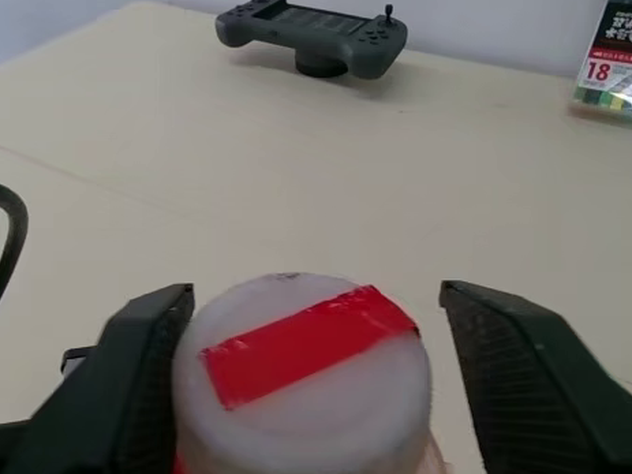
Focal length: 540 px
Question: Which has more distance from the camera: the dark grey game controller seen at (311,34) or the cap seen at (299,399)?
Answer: the dark grey game controller

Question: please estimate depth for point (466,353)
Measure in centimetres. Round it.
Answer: approx. 9 centimetres

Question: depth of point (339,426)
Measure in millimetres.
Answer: approx. 73 millimetres

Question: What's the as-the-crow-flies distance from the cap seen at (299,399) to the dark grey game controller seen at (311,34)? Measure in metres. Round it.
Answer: approx. 0.54 metres

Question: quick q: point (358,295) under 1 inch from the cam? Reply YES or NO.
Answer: NO

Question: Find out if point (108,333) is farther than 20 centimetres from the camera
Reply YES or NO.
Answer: NO

